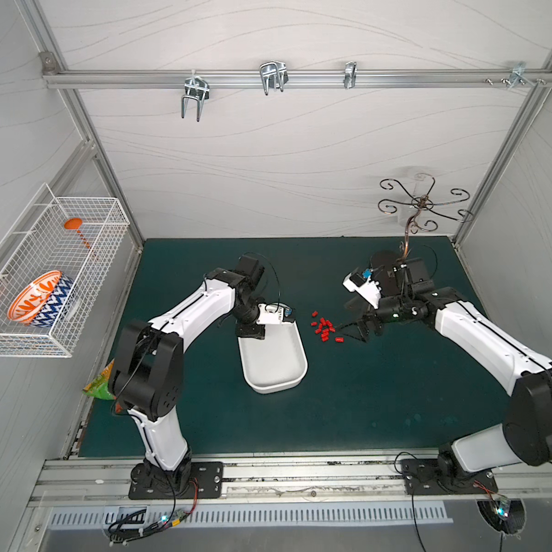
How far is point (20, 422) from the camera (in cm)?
69.7
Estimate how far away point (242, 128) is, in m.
0.94
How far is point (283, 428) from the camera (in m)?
0.83
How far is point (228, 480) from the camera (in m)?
0.76
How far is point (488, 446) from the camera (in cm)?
56.4
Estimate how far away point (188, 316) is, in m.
0.55
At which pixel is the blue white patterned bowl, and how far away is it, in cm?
(56, 308), 59.7 cm
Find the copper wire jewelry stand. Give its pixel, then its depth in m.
(422, 206), 0.883 m
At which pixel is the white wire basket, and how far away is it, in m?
(36, 295), 0.662 m
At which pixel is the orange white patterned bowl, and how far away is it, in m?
(41, 304), 0.584 m
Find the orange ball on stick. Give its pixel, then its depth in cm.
(73, 224), 81.3 cm
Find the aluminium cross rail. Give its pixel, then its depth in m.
(52, 77), 0.779 m
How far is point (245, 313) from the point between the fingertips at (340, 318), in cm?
23.1
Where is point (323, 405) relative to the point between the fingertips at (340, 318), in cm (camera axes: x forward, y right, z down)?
4.2, -3.8, 23.0
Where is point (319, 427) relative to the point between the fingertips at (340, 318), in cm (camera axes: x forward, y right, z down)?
1.4, -5.1, 27.1
